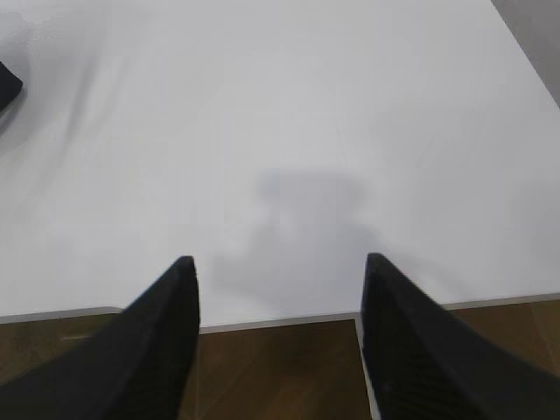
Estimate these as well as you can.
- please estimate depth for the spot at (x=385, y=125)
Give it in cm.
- 42.7 centimeters
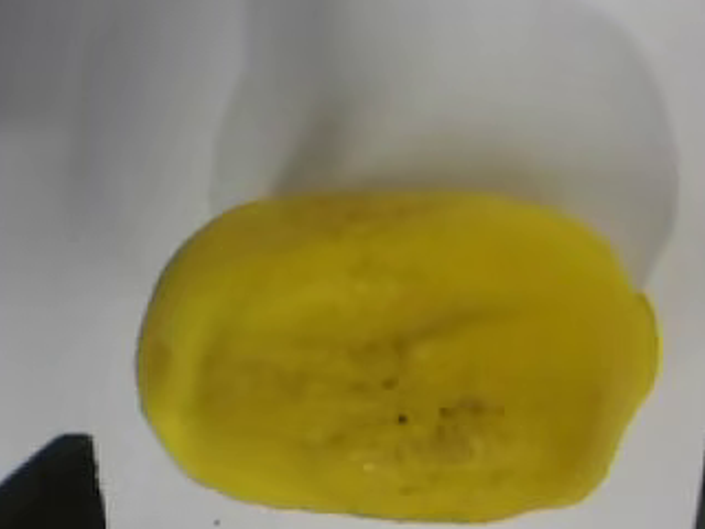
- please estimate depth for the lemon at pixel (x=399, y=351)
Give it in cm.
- 12.6 centimeters
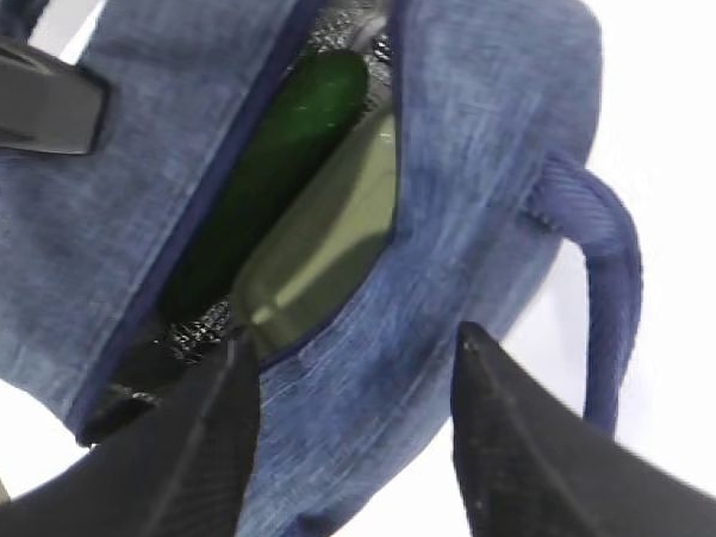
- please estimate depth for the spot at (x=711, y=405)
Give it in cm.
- 25.5 centimeters
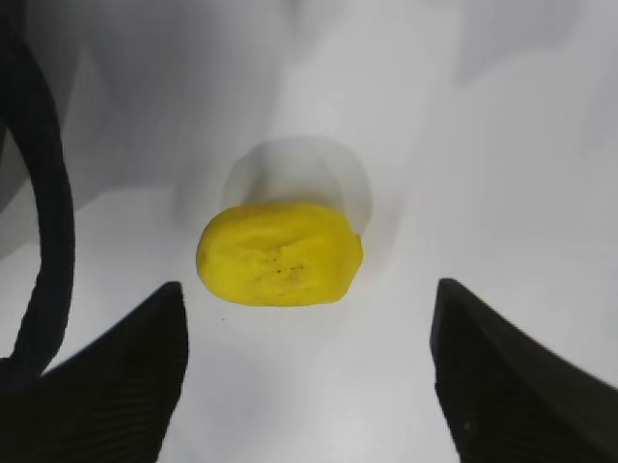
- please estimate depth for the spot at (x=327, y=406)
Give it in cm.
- 25.0 centimeters
